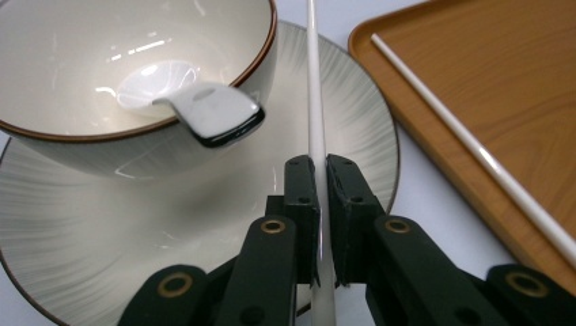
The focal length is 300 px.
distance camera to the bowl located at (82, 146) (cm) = 9
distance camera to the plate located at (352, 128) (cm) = 16
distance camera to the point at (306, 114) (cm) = 17
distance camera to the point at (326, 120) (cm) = 17
